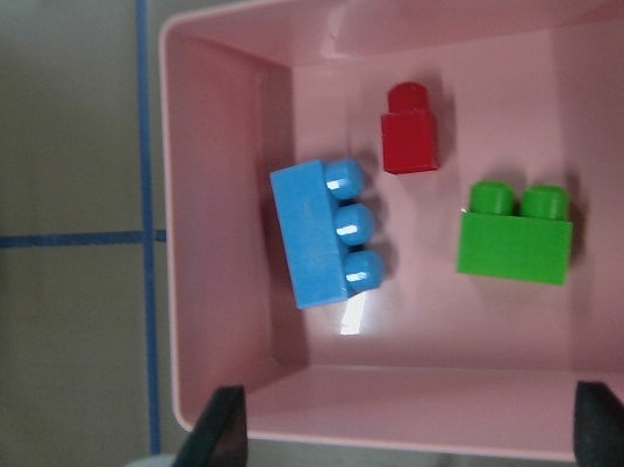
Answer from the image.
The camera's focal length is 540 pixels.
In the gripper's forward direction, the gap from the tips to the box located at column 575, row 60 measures 19.7 cm.
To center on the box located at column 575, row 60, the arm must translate right.
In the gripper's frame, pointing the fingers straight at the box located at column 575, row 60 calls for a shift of 11.9 cm to the right and 12.5 cm up.
